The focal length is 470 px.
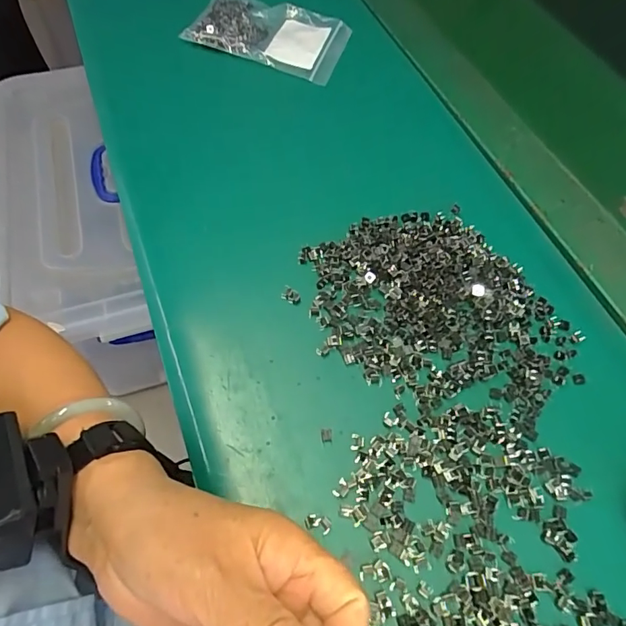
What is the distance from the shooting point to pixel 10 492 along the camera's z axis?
0.20 metres

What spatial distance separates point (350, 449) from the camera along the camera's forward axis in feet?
0.93

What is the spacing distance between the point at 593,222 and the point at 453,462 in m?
0.23

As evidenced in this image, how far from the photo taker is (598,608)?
253 mm

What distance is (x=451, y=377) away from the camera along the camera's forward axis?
0.31 metres

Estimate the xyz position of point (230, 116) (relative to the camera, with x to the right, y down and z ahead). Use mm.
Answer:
(-93, -221, 518)

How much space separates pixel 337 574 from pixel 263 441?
0.323 ft

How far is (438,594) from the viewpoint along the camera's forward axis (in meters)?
0.25

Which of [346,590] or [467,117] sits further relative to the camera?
[467,117]

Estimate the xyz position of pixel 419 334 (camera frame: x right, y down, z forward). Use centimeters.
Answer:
(7.1, 1.4, 31.9)

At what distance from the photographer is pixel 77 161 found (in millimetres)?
899

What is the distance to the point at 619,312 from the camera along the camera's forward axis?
0.34 m

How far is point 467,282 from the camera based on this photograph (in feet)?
1.10

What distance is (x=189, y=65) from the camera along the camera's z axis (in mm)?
474

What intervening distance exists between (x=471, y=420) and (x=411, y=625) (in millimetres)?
114

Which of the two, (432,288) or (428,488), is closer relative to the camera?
(428,488)

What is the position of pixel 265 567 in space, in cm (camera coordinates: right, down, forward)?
(-1.9, 10.4, 19.6)

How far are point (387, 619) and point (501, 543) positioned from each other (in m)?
0.07

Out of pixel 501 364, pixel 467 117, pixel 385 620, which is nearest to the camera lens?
pixel 385 620

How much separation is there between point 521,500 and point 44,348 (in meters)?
0.30

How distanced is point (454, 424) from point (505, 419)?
33 mm

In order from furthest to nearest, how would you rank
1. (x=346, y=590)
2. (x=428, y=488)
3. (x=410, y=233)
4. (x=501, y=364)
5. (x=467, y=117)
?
1. (x=467, y=117)
2. (x=410, y=233)
3. (x=501, y=364)
4. (x=428, y=488)
5. (x=346, y=590)

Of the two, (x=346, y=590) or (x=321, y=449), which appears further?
(x=321, y=449)
